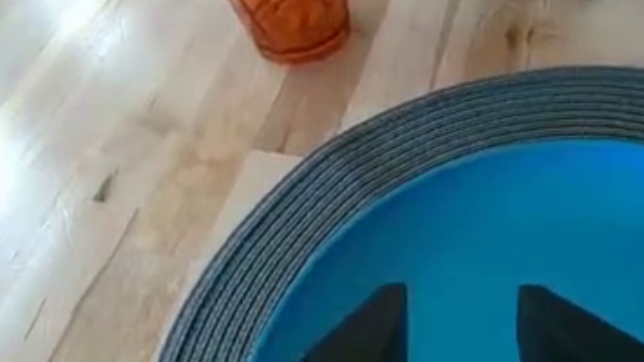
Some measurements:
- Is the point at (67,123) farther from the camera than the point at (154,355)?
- Yes
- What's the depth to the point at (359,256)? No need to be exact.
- About 0.26 metres
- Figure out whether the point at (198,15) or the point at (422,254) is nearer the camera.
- The point at (422,254)
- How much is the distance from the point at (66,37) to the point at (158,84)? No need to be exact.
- About 0.09 metres
